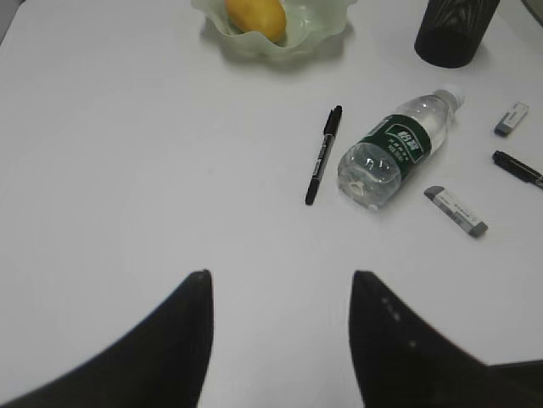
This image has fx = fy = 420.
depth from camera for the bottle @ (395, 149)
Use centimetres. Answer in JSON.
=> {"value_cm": 38.3}
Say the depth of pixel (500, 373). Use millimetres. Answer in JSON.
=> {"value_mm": 325}
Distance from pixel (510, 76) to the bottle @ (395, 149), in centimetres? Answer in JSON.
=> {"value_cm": 26.2}
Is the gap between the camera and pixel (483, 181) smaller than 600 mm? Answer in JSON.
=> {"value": true}
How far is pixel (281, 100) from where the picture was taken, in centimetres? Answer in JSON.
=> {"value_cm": 49.9}
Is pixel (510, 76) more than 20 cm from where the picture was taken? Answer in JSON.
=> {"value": true}
